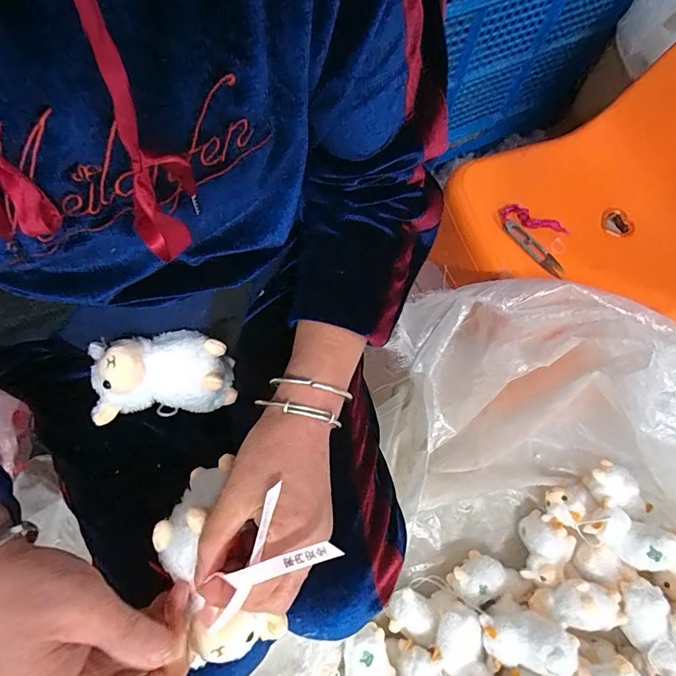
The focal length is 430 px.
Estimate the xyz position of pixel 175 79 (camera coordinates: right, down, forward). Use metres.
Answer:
(-0.079, -0.126, 0.211)

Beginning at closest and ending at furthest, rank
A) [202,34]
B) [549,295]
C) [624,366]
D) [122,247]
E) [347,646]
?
[202,34] < [122,247] < [624,366] < [549,295] < [347,646]

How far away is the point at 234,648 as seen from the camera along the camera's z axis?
272 millimetres

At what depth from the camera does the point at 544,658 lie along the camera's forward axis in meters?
0.583

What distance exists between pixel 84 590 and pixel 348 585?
0.175 metres

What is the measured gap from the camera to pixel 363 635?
2.045 ft

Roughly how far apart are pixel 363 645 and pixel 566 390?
1.494ft

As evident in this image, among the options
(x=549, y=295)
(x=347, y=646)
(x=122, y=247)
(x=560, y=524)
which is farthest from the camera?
(x=560, y=524)

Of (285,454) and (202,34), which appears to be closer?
(202,34)

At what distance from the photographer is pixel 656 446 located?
0.460 m

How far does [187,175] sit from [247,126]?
1.79 inches

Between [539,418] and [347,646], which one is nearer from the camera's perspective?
[539,418]

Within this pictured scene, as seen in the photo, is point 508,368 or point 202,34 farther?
point 508,368

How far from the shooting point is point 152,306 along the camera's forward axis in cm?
35.8

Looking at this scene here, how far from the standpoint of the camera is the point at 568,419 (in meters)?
0.618

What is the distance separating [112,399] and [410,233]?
0.280 m

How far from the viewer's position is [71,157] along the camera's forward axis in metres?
0.225

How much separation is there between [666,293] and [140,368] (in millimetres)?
668

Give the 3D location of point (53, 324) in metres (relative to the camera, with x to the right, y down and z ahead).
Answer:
(-0.241, -0.012, 0.367)

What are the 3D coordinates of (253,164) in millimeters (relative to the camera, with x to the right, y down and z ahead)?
(-54, -111, 275)

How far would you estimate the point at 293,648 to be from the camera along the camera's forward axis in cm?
47.2

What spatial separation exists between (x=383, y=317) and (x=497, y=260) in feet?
0.970

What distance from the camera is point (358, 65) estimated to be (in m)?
0.250
